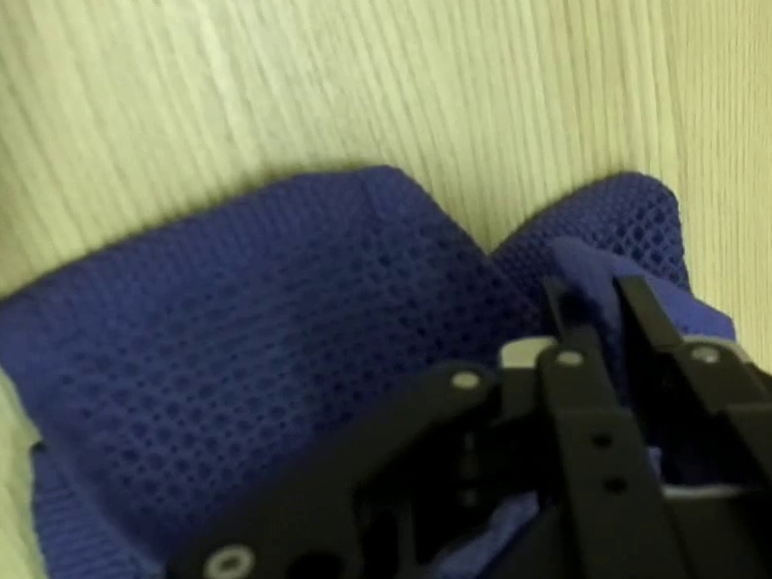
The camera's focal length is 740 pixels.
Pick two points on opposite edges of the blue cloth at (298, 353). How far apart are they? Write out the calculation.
Physical span ≈ 17.7 cm
Edges: (35, 479), (659, 183)
Apparent span = √((659 − 35)² + (479 − 183)²) = 691 px
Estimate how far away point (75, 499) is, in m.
0.163
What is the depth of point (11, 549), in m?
0.164
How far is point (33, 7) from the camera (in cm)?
14.1
